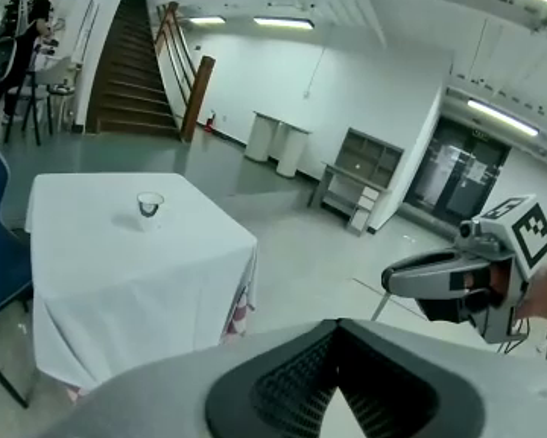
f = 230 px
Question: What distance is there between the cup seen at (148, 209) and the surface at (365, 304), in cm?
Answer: They're about 173.3 centimeters apart.

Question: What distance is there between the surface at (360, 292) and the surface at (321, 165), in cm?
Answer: They're about 214.1 centimeters apart.

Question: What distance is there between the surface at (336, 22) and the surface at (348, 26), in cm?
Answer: They're about 21.3 centimeters apart.

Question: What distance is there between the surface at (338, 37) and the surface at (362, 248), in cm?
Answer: They're about 322.4 centimeters apart.

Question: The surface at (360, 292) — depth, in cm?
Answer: That's 188.9 centimeters.

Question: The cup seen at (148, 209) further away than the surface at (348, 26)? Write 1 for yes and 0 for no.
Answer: 0

